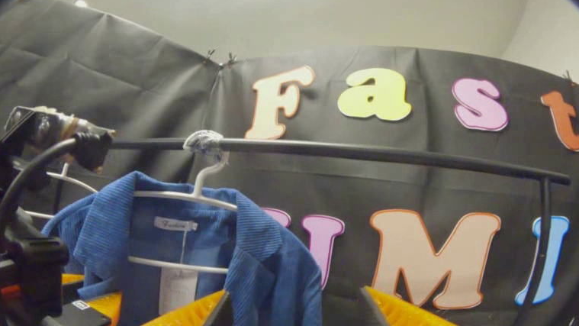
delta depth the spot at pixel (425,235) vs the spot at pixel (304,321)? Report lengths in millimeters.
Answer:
about 210 mm
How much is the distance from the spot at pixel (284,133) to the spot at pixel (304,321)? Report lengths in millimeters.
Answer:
about 652 mm
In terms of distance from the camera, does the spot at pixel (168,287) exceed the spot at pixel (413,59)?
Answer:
no
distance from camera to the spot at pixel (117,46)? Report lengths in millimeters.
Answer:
about 695 mm
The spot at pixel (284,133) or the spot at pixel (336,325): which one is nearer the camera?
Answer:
the spot at pixel (336,325)
